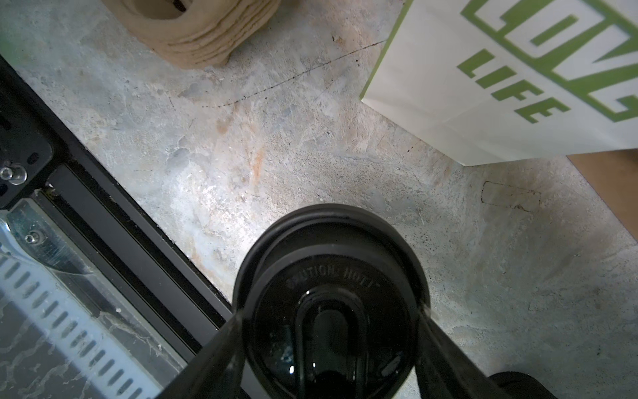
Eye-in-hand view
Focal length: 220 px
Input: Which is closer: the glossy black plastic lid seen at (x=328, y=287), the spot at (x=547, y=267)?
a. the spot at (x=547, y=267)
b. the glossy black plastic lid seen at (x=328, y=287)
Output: b.
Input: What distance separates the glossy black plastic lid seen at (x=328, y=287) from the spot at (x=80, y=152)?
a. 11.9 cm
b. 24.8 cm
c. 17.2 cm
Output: b.
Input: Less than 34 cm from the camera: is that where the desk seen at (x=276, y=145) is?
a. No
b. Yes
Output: b.
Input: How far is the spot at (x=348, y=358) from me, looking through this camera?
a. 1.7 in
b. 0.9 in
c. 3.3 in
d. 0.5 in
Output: c.
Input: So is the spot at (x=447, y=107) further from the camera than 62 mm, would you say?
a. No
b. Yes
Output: b.
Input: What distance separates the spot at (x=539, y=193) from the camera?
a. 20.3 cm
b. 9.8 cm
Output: a.
